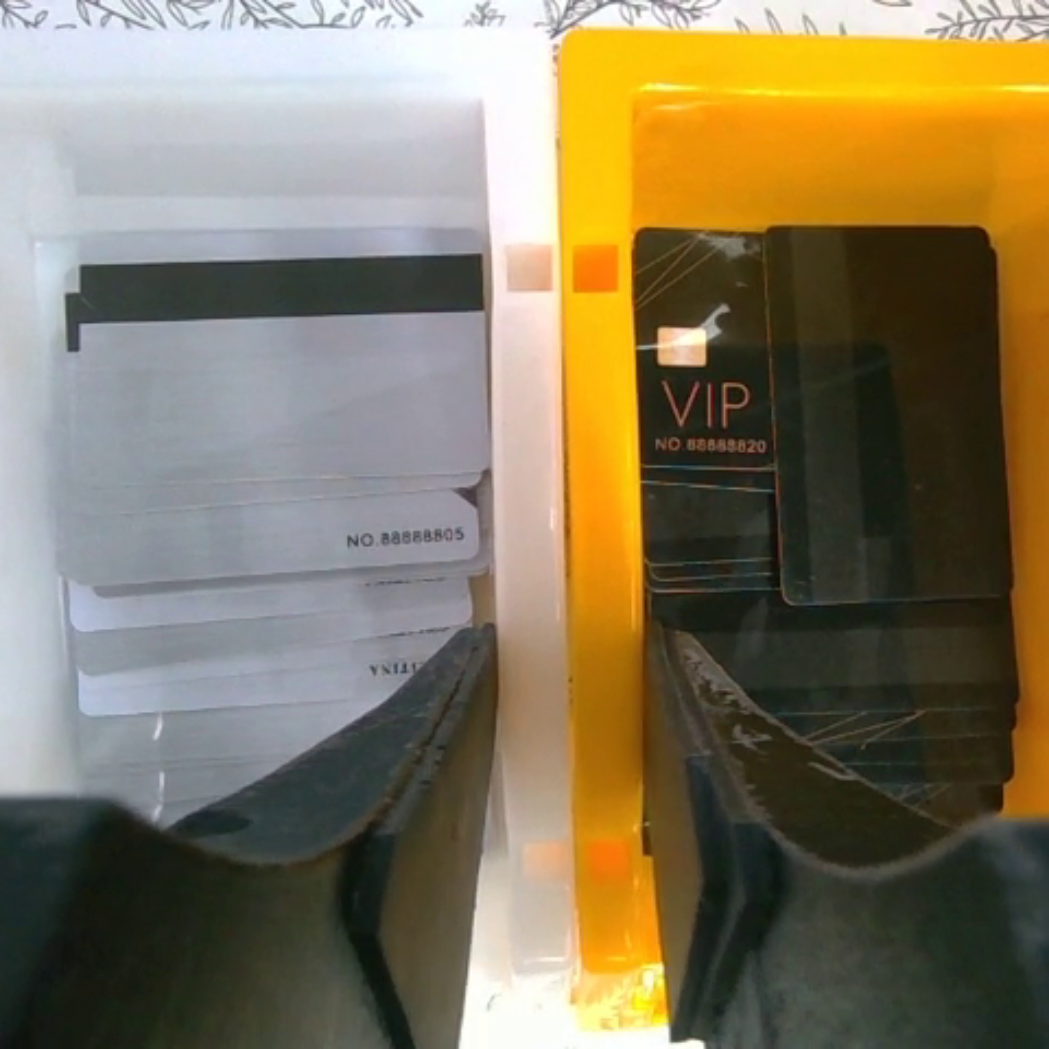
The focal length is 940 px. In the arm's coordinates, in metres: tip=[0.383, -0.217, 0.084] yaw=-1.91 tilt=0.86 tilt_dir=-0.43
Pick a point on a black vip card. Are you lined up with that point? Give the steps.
Black vip card: at (881, 293)
Spot straight below the gripper: (574, 652)
Gap right in the image ~ 0.075 m
Gap up in the image ~ 0.071 m
Image right, in the arm's axes = (cos(yaw), sin(yaw)) = (cos(-1.91), sin(-1.91)) = (-0.333, -0.943)
Image up, in the arm's axes = (-sin(yaw), cos(yaw)) = (0.943, -0.333)
Move = gap right * image right + gap up * image up = 0.075 * (-0.333, -0.943) + 0.071 * (0.943, -0.333) = (0.042, -0.094) m
Goal = tip + move = (0.383, -0.217) + (0.042, -0.094) = (0.425, -0.311) m
Distance to move = sqrt(0.042**2 + (-0.094)**2) = 0.103 m
Lined up (within 0.02 m)? 0.103 >= 0.02, so no
